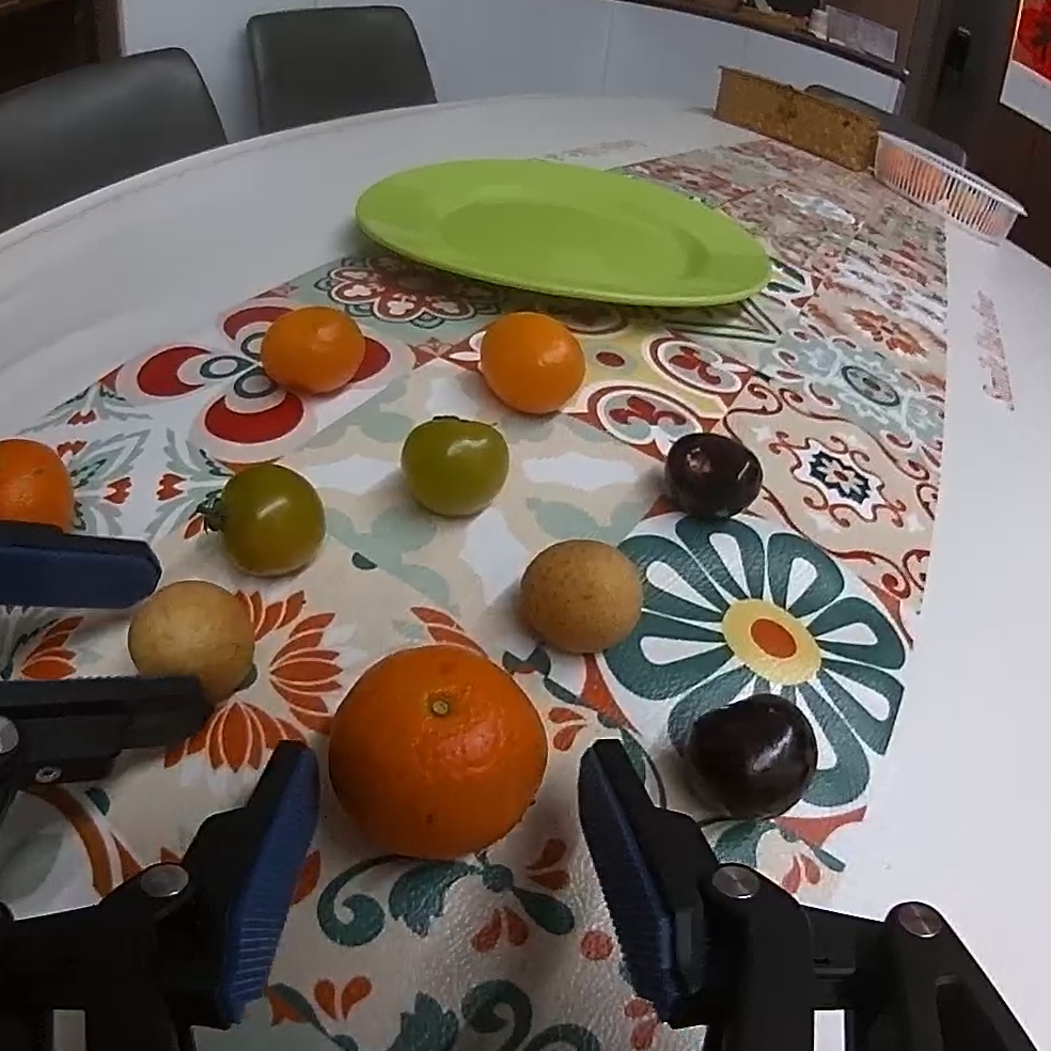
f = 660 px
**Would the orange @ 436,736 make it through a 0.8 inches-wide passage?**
No.

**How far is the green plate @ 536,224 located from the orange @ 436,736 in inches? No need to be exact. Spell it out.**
Twelve inches.

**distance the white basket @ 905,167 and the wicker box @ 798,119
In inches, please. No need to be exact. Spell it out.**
Seven inches.

